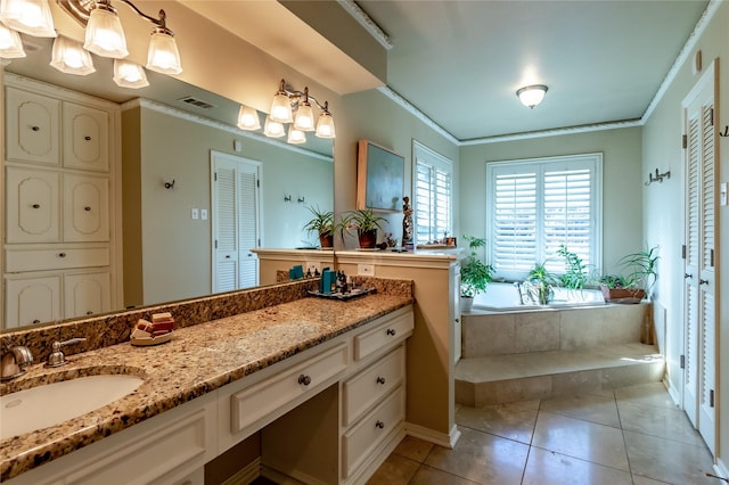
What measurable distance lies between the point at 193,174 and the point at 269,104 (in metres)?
0.75

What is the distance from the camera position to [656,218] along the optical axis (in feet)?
11.2

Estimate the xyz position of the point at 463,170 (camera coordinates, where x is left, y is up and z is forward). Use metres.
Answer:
(-1.43, 1.05, 5.19)

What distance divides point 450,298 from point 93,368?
161 centimetres

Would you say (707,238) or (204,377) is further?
(707,238)

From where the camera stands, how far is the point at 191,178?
1447mm

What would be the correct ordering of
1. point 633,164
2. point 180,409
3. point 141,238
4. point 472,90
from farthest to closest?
point 633,164 > point 472,90 > point 141,238 > point 180,409

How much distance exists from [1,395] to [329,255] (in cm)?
160

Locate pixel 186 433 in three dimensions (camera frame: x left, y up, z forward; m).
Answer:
(0.45, -0.48, 0.90)

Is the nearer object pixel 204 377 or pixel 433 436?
pixel 204 377

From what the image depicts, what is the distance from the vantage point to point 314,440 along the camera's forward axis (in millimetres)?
1612

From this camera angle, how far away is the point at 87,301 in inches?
45.3

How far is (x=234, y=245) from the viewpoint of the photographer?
165 centimetres

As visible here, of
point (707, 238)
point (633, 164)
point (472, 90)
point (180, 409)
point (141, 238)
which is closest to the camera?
point (180, 409)

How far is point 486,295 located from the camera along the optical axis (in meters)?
3.96

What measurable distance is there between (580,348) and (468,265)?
177 cm

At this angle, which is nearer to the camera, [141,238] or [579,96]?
[141,238]

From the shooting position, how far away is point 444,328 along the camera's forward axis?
2.02 metres

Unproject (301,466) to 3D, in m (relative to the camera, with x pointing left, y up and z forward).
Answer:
(0.29, -1.04, 1.66)

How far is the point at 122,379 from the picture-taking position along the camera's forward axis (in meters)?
0.98

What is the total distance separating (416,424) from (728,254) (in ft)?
5.93

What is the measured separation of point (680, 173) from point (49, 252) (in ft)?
11.6

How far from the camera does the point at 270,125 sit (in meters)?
1.92
